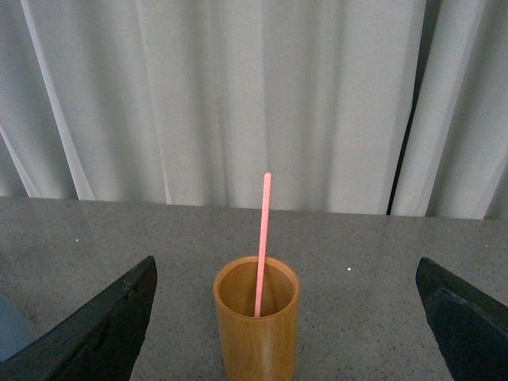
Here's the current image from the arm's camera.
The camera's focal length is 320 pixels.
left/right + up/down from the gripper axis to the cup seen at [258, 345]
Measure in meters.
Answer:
The in-plane displacement from the gripper axis to the cup seen at [258, 345] amounts to 0.005 meters left and 0.182 meters down.
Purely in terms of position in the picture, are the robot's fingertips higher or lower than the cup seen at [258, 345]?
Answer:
In the picture, the robot's fingertips appear higher than the cup seen at [258, 345].
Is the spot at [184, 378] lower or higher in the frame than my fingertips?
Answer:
The spot at [184, 378] is lower in the frame.
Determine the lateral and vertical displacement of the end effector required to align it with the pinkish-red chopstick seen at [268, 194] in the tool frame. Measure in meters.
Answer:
It's 0.005 meters right and 0.082 meters down in the gripper's frame.
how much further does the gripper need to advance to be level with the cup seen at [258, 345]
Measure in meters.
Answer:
0.096 meters.
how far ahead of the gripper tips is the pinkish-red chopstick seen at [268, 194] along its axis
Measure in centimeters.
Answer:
18.8 centimeters from the fingertips.
